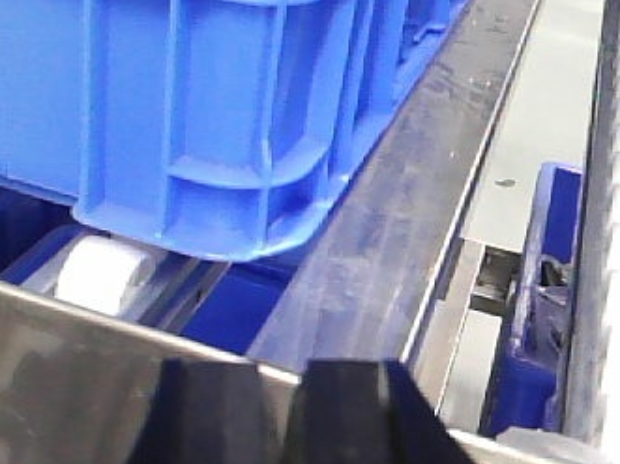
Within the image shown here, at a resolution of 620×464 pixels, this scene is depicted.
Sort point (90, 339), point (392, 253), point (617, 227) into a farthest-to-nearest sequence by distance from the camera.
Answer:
point (617, 227), point (392, 253), point (90, 339)

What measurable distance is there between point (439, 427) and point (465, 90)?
322mm

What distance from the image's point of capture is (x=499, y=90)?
1.356 feet

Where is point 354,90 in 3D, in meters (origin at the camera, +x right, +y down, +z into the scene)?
(0.016, -0.049, 0.319)

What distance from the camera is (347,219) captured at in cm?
30.3

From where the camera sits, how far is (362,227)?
0.300 m

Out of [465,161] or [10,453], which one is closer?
[10,453]

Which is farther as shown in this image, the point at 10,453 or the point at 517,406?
the point at 517,406

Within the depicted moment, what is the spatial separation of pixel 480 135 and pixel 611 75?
0.677 feet

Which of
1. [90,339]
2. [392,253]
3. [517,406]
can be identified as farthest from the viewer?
[517,406]

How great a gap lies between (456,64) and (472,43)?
31 millimetres

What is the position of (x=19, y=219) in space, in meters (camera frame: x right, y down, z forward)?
(-0.304, -0.013, 0.965)

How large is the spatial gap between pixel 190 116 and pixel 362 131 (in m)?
0.102

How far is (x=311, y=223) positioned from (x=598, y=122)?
9.83 inches

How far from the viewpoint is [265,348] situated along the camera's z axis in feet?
0.824

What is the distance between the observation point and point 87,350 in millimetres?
237

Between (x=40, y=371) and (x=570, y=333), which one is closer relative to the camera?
(x=40, y=371)

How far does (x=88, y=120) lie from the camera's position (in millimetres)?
266

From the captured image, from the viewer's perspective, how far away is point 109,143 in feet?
0.911

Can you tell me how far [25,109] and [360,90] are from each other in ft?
0.408

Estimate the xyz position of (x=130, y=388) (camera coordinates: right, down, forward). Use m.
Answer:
(-0.046, 0.040, 0.238)

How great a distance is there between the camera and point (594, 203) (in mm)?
400

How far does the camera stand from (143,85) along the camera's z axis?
0.865 ft
